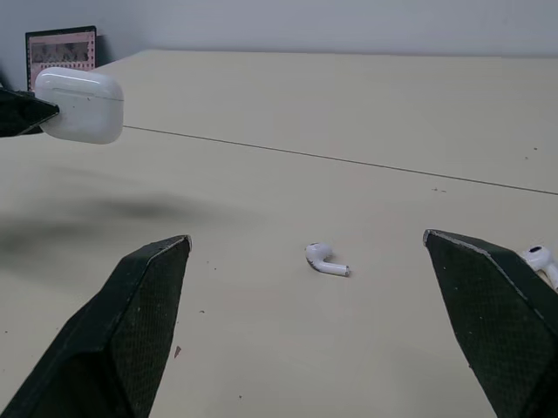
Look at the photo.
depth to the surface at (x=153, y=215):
273 mm
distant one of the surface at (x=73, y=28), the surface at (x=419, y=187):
The surface at (x=73, y=28)
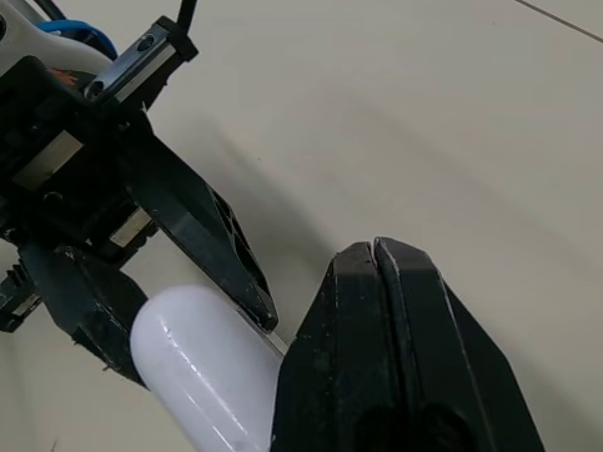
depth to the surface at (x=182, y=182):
138 mm
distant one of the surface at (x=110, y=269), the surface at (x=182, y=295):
The surface at (x=110, y=269)
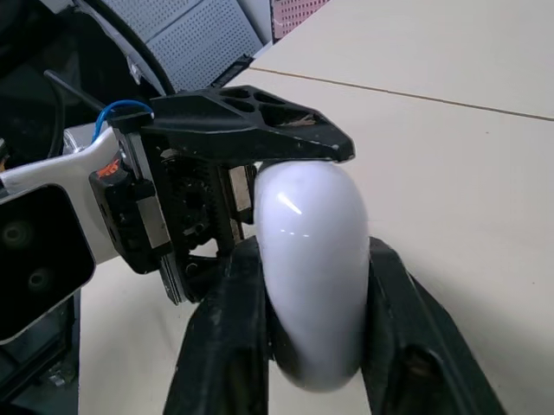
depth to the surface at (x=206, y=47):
1030 mm
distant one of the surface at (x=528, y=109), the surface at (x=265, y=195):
The surface at (x=528, y=109)
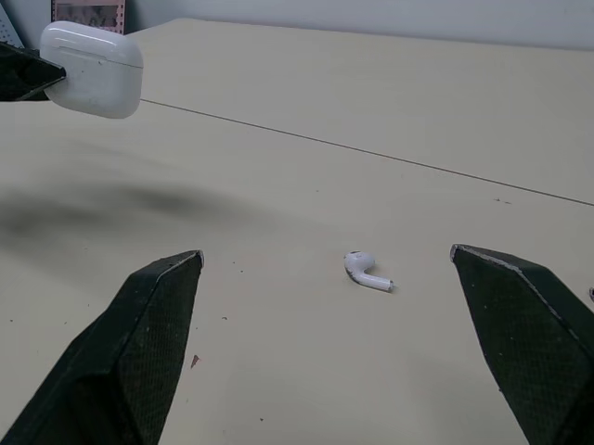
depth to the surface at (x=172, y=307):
78 mm
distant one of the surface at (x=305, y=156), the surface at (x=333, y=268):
The surface at (x=305, y=156)
